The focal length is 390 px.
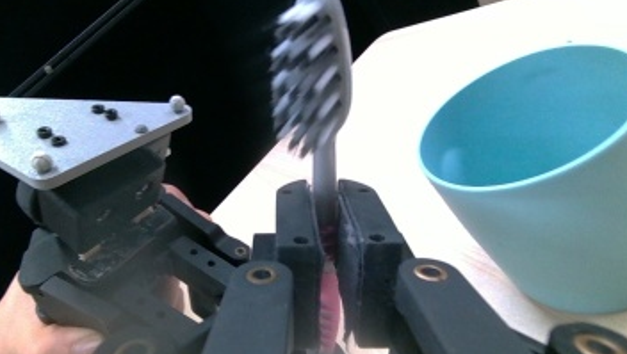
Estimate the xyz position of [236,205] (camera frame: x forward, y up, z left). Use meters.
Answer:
(0.545, -0.041, 0.111)

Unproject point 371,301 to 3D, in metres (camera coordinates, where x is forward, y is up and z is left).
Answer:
(0.081, -0.026, -0.012)

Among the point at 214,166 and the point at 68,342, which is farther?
the point at 214,166

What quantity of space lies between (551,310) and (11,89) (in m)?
1.24

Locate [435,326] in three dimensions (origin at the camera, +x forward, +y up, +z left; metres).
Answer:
(0.058, -0.022, -0.018)

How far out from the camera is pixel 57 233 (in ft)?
0.46

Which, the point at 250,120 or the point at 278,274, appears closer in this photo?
the point at 278,274

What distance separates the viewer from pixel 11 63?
969 mm

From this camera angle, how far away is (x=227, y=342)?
0.173 ft

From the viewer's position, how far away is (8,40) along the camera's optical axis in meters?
0.96

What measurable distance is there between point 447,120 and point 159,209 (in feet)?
0.49

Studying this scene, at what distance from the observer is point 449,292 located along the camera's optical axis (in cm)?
6.5

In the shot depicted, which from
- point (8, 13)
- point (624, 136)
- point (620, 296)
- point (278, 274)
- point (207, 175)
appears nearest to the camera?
point (278, 274)

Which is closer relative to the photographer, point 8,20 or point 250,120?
point 8,20

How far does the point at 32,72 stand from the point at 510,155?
1.19 metres

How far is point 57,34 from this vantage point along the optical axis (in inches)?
39.72

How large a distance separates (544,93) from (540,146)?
0.03 metres

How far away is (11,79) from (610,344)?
1277 mm

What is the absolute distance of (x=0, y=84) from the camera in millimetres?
965

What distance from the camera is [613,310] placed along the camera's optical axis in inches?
7.13

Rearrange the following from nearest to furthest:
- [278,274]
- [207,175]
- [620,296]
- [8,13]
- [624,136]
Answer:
[278,274], [624,136], [620,296], [8,13], [207,175]

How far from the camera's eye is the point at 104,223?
146 mm

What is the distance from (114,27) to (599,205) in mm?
1209
